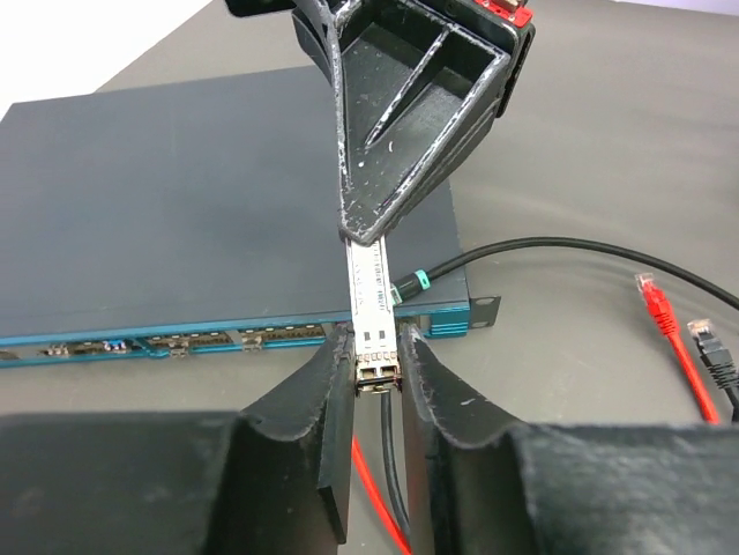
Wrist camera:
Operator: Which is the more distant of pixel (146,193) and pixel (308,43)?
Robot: pixel (146,193)
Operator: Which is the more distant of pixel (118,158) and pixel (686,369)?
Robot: pixel (118,158)
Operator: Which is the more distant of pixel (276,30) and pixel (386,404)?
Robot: pixel (276,30)
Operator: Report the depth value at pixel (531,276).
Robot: 343 mm
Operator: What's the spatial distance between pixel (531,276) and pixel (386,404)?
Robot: 150 mm
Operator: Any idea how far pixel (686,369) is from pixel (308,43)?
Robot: 291 mm
